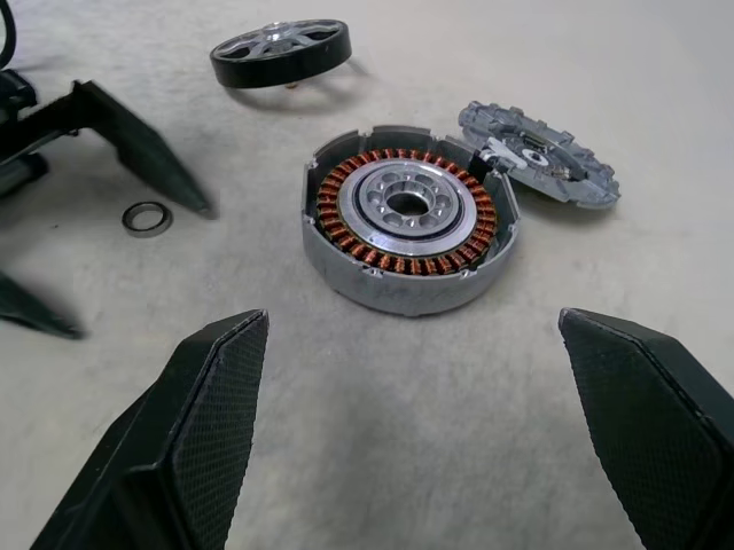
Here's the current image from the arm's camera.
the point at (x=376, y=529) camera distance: 5.3in
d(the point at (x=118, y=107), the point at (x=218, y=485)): 7.0in
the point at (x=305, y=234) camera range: 6.9in
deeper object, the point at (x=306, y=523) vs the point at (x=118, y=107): The point at (x=118, y=107)
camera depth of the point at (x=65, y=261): 7.1in
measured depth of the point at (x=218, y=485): 2.7in
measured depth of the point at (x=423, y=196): 7.6in
